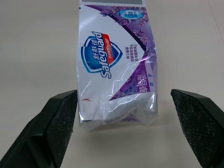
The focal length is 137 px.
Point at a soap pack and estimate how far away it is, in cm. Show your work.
Position in the image: (115, 70)
Opposite edges: (76, 65), (157, 64)
Size in the image = √((157 - 76)² + (65 - 64)²) = 81 px
Real size ≈ 5.8 cm
Depth = focal length × real size / size in the image = 137 × 5.8 / 81 = 9.8 cm
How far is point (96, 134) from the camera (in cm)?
9.4
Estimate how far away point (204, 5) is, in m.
0.178
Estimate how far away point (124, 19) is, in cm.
11.6
